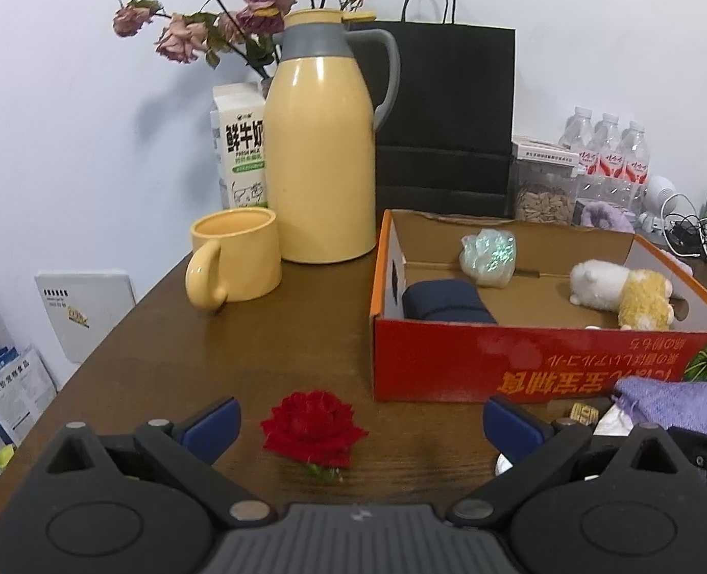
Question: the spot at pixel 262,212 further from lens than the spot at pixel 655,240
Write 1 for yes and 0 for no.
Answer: 0

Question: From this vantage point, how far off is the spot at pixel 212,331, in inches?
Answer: approximately 13.8 in

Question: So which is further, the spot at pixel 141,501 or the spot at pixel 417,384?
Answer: the spot at pixel 417,384

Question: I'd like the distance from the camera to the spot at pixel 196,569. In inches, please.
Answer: approximately 1.7 in

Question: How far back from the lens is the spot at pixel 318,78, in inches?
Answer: approximately 15.2 in

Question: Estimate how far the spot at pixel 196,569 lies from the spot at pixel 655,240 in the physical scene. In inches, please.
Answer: approximately 33.5 in

